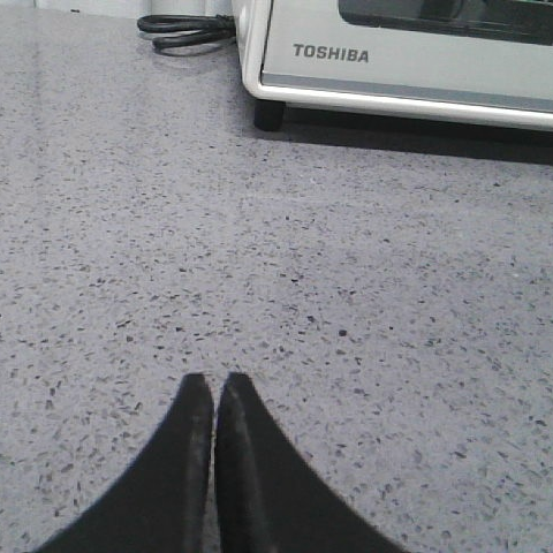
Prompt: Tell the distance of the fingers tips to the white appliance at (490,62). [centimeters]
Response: 26.3

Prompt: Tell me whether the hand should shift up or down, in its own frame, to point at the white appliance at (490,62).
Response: up

